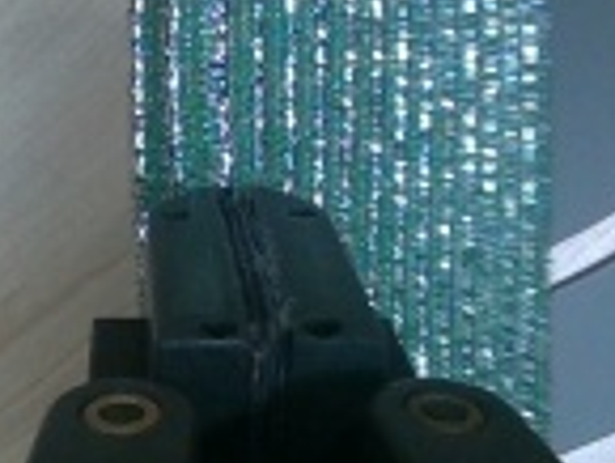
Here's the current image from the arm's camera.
> Please tell me the depth of the surface at column 485, row 184 as seen from the camera. I need it in cm.
16.9 cm
> How far away does the surface at column 502, row 14 sit from the point where this was shot, in cm?
17.3 cm
> What's the camera depth reading for the surface at column 315, row 235, in cm?
10.3 cm
> How distant is the surface at column 502, row 14 from the surface at column 315, row 235, in cm?
8.7 cm
> The surface at column 371, row 172 nearer to the lens than the surface at column 260, row 303?
no
> Range to the surface at column 192, row 70, in cm?
11.8 cm
> distance the surface at column 260, row 303 and the surface at column 371, row 172
I need it in cm.
6.2 cm
> How far off is the surface at column 485, row 184 from the surface at column 511, row 329, in cm?
2.6 cm
